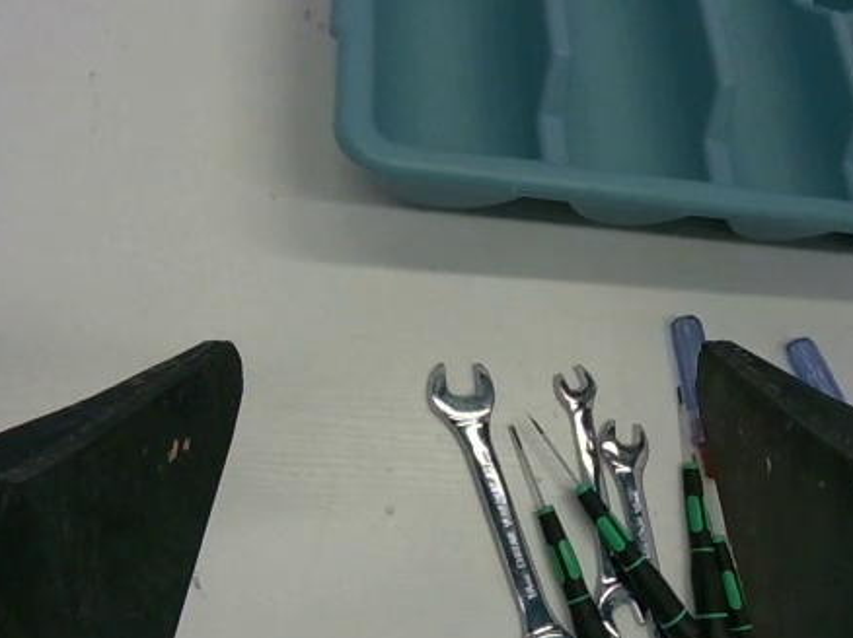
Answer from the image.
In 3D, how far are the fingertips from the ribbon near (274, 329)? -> I can't see the ribbon here.
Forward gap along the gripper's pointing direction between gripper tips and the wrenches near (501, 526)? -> Around 69 millimeters to go.
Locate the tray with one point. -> (647, 193)
